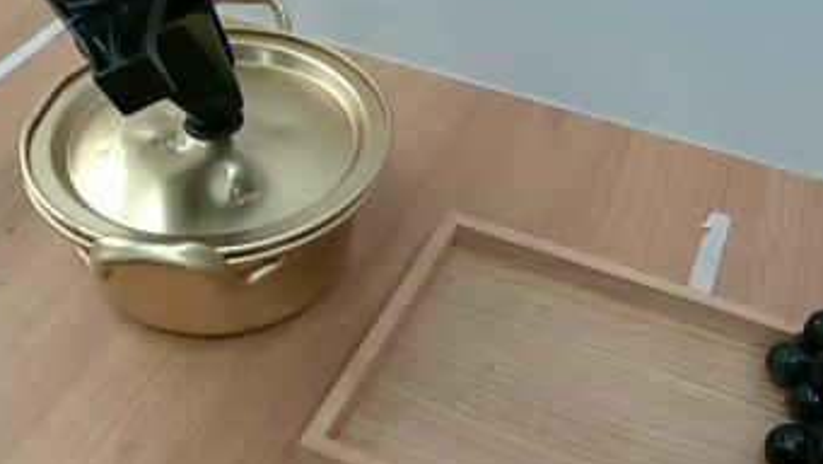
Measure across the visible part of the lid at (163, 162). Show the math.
Actual span ≈ 16.5 cm
Opposite edges: (35, 198), (384, 101)
Apparent span = √((384 - 35)² + (198 - 101)²) = 362 px
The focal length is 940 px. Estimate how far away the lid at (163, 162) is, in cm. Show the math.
Depth = focal length · actual span / apparent span = 940 · 16.5 / 362 = 42.8 cm
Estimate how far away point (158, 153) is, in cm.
42.1
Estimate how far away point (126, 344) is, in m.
0.440
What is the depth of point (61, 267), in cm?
47.4
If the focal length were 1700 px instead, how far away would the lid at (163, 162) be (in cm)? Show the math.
Depth = focal length · actual span / apparent span = 1700 · 16.5 / 362 = 77.5 cm
